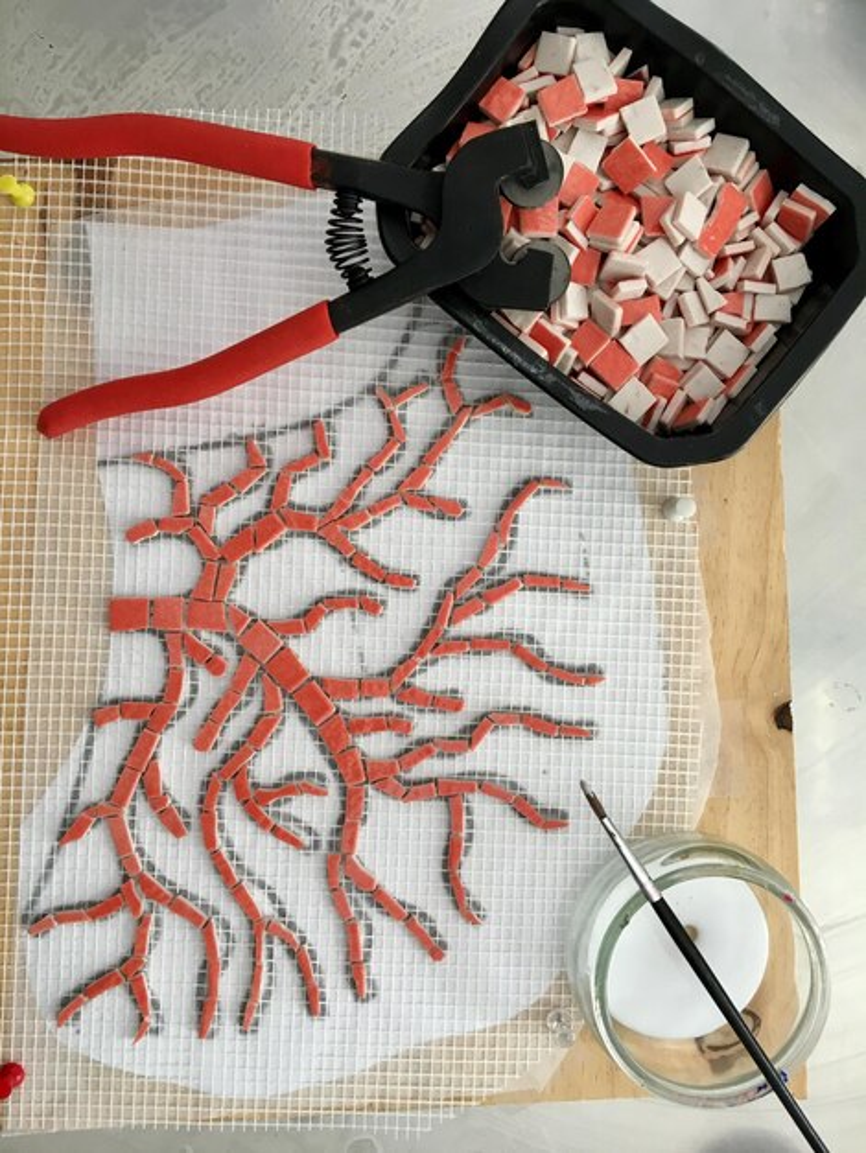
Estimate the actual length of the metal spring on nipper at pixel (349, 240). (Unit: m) I'd say 0.031 m.
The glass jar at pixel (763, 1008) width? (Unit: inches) It's about 3.4 in across.
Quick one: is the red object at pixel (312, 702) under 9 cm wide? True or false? False
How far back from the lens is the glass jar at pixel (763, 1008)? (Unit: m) About 0.591 m.
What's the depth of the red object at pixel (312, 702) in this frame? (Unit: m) Roughly 0.605 m.
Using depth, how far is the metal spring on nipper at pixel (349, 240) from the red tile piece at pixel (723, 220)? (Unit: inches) ~4.7 in
